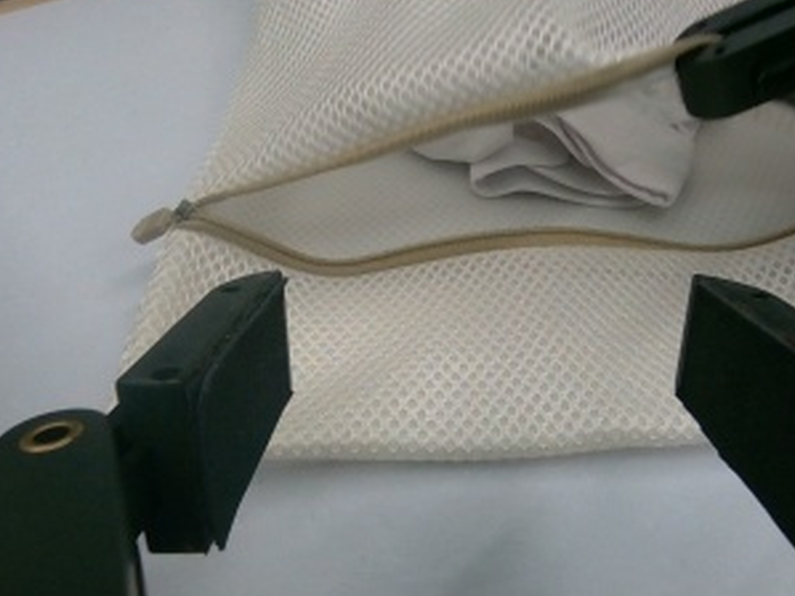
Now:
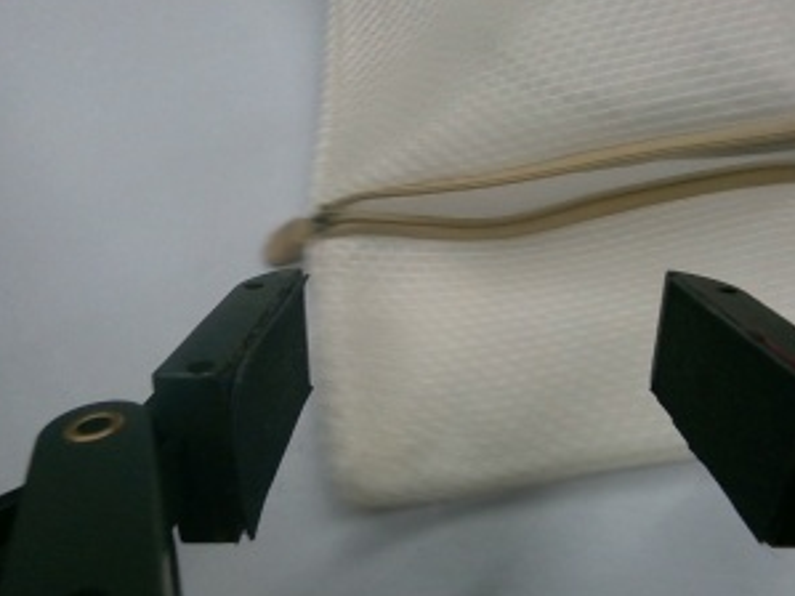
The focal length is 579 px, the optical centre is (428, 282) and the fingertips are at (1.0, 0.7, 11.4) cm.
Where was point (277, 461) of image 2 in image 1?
[252, 469]
